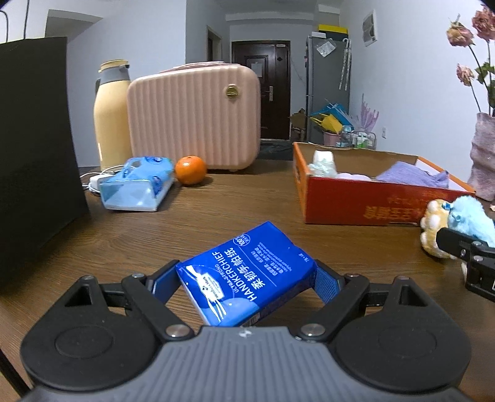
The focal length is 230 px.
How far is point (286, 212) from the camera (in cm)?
35.2
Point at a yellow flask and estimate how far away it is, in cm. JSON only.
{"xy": [111, 114], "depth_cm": 49.0}
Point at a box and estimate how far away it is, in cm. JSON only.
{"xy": [365, 207], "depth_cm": 29.5}
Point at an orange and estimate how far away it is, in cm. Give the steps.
Location: (190, 165)
Opposite edges: (189, 155), (192, 185)
Apparent span = √((192 − 189)² + (185 − 155)²) = 30 px
Physical span ≈ 6.1 cm
Distance = focal length × physical span ÷ apparent span = 230 × 6.1 ÷ 30 = 46.8 cm
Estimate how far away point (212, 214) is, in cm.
35.2
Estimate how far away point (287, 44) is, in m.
3.75
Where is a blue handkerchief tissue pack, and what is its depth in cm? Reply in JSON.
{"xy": [247, 272], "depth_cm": 12.8}
